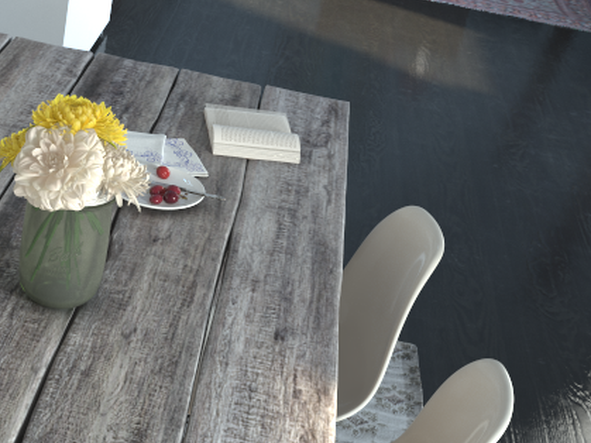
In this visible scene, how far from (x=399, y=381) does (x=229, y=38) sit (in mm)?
2837

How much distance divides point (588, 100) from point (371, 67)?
111cm

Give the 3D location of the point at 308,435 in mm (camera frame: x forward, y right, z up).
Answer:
(1950, 19, -326)

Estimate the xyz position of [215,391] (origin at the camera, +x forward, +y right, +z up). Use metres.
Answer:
(2.00, -0.13, -0.27)

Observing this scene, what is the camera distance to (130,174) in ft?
6.67

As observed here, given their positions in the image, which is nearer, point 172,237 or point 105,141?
point 105,141

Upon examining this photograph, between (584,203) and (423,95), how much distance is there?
1.10 m

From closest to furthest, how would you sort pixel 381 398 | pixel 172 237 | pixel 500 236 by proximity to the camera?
pixel 172 237 < pixel 381 398 < pixel 500 236

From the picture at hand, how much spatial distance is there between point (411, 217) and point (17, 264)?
910 millimetres

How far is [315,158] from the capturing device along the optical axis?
2912mm

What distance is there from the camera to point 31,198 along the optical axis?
6.37ft

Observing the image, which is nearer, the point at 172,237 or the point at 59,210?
the point at 59,210

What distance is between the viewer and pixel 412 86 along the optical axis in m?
5.90

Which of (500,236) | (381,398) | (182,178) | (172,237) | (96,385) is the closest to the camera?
(96,385)

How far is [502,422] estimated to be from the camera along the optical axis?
2069mm

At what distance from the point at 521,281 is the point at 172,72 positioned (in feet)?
5.37

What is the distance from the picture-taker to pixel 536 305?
4183mm

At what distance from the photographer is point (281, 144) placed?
2861 millimetres

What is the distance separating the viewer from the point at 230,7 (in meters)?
6.47

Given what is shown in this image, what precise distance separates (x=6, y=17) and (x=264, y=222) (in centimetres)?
250

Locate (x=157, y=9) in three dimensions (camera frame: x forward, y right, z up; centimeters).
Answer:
(622, -70, 107)

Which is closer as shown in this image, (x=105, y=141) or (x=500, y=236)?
(x=105, y=141)

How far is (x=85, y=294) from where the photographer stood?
2.11 m
